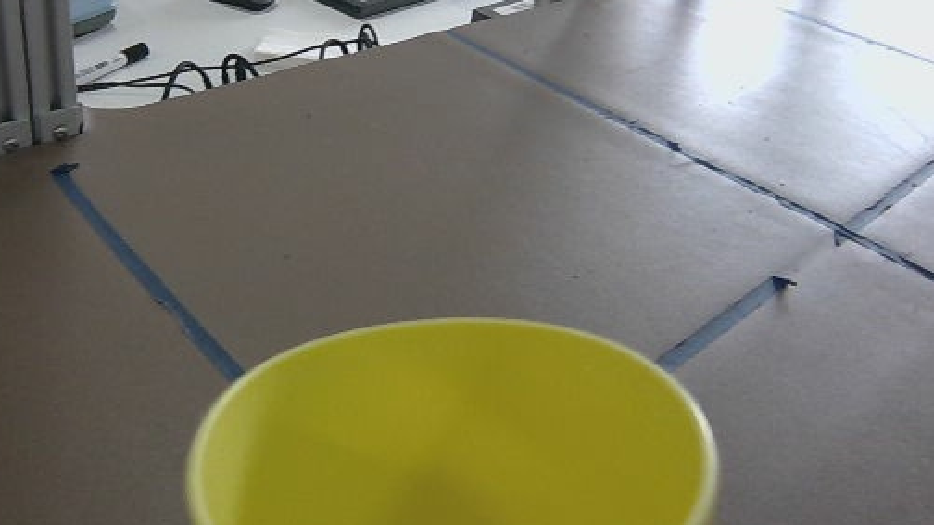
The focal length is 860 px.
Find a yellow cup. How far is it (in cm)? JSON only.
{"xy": [438, 448], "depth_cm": 15.9}
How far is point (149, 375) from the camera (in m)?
0.410
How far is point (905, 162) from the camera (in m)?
0.672
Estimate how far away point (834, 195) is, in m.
0.618
